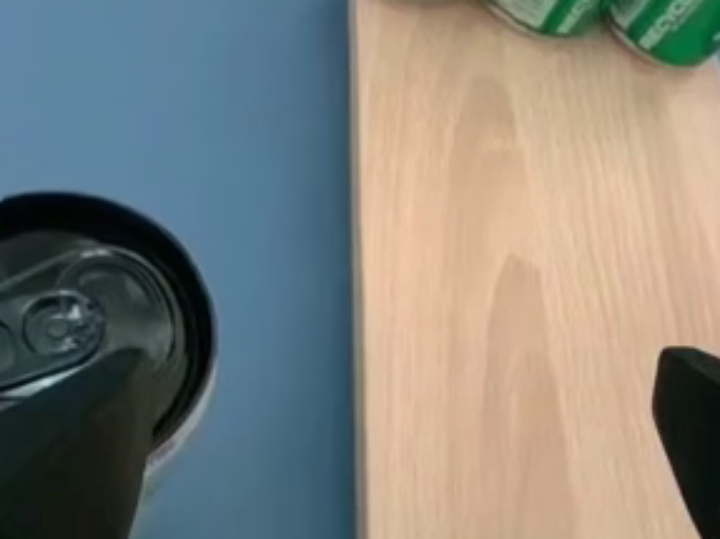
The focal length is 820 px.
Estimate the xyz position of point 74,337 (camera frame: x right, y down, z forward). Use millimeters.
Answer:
(-48, 11, 136)

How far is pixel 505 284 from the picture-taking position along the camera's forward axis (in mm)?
304

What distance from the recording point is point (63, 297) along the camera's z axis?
138 mm

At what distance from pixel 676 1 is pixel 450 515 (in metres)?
0.250

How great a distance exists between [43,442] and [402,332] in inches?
8.23

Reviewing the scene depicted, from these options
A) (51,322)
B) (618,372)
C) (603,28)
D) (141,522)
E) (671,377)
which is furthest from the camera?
(603,28)

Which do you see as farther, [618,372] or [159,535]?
[618,372]

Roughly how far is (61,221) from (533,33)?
287 mm

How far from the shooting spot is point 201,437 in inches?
11.04

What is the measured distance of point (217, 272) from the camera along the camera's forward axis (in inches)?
12.40

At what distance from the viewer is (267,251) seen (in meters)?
0.327

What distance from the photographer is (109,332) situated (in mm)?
138

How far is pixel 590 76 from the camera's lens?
0.377m

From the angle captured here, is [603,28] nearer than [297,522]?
No

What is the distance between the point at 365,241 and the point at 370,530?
0.329 ft

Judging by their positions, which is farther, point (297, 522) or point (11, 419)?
point (297, 522)

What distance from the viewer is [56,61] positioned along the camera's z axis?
13.27 inches

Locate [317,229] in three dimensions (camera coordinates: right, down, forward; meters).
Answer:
(-0.018, -0.017, 0.341)

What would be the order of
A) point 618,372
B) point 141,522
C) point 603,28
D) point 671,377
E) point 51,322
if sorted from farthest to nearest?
point 603,28, point 618,372, point 141,522, point 51,322, point 671,377

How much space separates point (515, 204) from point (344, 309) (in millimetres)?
80

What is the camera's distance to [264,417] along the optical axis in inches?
11.55

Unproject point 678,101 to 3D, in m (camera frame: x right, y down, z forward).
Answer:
(0.151, -0.080, 0.389)

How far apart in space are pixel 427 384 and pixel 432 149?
10.1 cm
